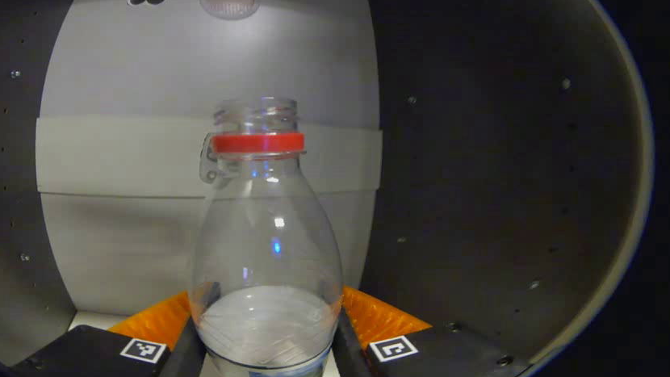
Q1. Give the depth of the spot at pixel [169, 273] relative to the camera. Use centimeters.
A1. 20.2

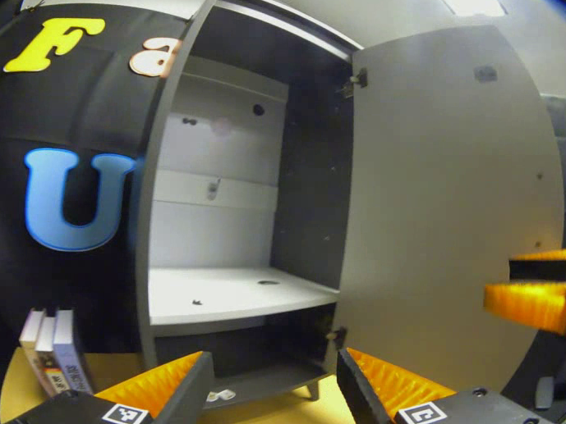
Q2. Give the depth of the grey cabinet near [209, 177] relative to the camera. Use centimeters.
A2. 61.2

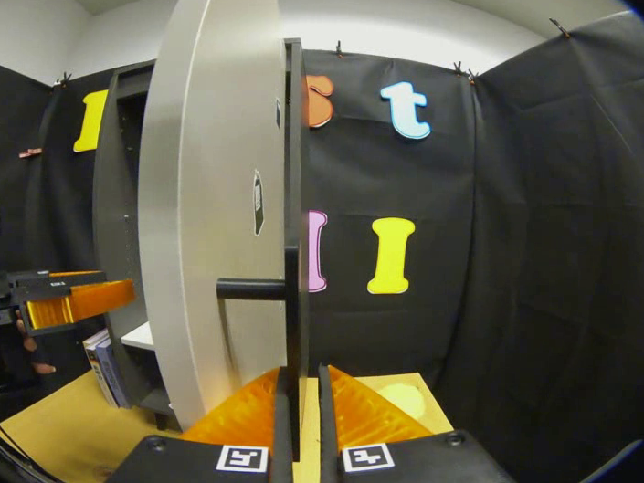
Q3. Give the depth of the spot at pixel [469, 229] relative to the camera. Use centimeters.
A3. 104.7

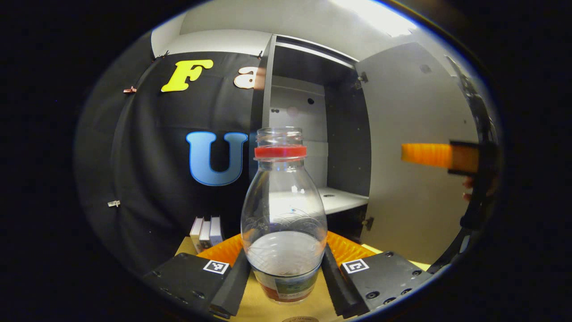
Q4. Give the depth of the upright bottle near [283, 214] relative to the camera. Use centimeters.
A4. 8.0

